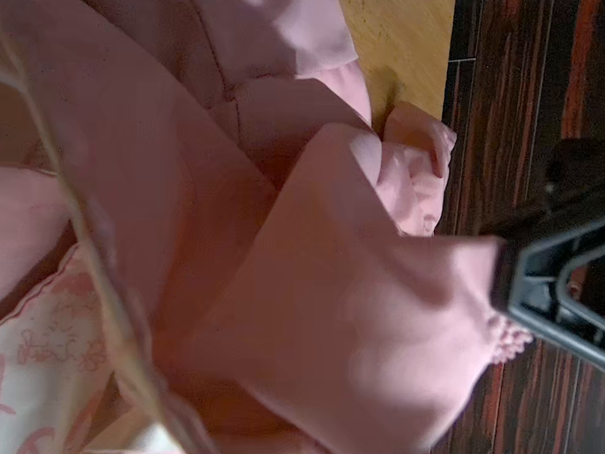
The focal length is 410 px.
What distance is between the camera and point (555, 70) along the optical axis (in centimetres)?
66.0

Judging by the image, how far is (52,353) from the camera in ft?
0.616

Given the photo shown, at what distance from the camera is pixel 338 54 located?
1.051ft

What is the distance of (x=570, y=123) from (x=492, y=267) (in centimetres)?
69.9

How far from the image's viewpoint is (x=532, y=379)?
2.162ft

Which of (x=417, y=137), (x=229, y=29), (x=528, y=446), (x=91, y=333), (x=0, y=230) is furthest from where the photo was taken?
(x=528, y=446)

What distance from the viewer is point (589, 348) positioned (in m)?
0.085

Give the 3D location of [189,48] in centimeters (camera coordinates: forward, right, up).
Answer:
(22.5, -5.6, 8.4)

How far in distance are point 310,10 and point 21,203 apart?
0.210 metres

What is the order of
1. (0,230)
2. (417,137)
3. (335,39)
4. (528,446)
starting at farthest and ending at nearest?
(528,446) > (417,137) > (335,39) > (0,230)

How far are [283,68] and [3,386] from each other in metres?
0.209

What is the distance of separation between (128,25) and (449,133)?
34.5 centimetres

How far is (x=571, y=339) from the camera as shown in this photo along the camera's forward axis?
0.276 feet

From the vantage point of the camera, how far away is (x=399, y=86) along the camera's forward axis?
534mm

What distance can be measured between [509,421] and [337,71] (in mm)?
649

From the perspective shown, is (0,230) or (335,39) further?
(335,39)

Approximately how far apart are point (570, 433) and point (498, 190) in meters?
0.394

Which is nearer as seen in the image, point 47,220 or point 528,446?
point 47,220

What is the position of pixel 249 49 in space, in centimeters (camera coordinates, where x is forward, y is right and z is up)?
(24.2, -2.8, 9.1)

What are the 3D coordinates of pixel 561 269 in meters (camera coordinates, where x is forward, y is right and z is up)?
(0.082, 0.054, -0.008)

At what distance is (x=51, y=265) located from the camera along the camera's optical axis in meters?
0.183

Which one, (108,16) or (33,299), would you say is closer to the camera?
(33,299)

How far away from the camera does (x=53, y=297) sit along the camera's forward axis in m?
0.183
